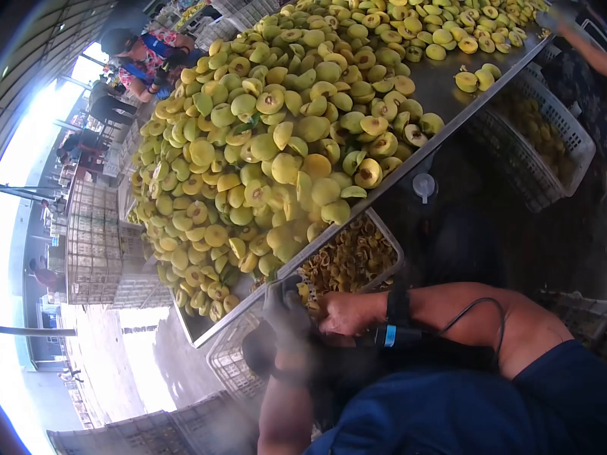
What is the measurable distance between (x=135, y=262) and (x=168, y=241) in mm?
550

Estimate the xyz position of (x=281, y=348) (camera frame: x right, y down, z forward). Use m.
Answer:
(-0.043, 0.222, 0.388)

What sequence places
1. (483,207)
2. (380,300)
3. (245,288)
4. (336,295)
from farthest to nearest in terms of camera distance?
(483,207) > (245,288) > (336,295) > (380,300)

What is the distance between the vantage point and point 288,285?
0.384m

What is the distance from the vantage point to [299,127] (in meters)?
0.442

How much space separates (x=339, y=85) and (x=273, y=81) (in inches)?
6.09

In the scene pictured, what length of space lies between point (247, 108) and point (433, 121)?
1.322 feet

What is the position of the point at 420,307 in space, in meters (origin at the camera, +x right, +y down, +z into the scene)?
(0.171, 0.117, 0.298)

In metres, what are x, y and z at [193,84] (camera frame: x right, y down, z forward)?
(-0.317, -0.409, 0.519)

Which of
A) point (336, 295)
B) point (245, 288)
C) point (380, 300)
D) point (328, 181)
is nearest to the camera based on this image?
point (380, 300)

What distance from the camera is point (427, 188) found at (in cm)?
58.0

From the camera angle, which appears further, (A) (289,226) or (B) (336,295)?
(A) (289,226)

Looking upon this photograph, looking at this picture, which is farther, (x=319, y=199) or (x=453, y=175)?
(x=453, y=175)

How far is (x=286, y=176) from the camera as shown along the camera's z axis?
452mm

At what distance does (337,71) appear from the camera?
1.439 feet

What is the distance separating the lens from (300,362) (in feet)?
1.273

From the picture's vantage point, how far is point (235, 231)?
1.951ft

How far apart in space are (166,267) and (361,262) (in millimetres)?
660

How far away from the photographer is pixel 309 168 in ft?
1.504

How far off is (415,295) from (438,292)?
0.122 feet

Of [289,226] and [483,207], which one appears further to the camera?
[483,207]

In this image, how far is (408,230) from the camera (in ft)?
2.488

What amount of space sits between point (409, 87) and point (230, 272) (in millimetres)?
666
